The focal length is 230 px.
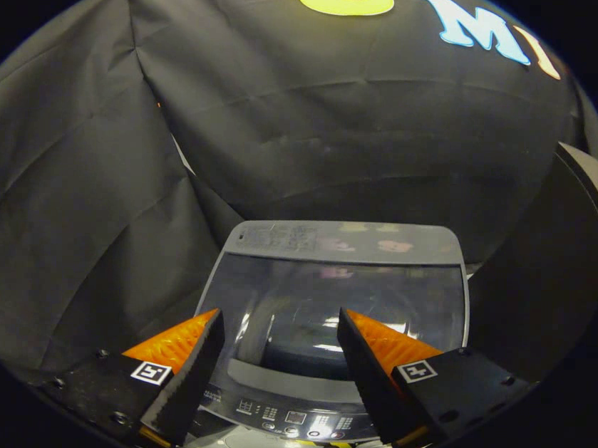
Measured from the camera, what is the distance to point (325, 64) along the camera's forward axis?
38.0 centimetres

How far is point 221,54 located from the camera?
347 millimetres

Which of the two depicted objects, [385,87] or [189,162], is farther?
[189,162]

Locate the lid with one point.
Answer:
(332,308)

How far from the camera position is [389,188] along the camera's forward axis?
58.9 centimetres

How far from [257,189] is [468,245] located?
758 mm

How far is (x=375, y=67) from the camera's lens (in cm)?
37.0

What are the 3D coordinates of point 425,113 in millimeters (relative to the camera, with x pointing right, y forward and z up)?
(299, 427, 293)

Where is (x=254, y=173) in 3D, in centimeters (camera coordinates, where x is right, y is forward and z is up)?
(-11.3, 57.3, 14.8)

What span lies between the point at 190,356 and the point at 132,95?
23.30 inches

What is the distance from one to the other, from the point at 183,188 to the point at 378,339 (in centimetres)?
59.8

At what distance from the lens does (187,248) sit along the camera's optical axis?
2.045ft

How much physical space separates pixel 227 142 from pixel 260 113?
11.0 cm

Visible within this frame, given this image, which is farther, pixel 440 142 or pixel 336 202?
pixel 336 202

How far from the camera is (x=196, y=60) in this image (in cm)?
34.3

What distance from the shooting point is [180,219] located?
591 mm

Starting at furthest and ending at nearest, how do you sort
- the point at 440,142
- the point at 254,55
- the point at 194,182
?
the point at 194,182 > the point at 440,142 > the point at 254,55

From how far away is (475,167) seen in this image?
0.482 metres
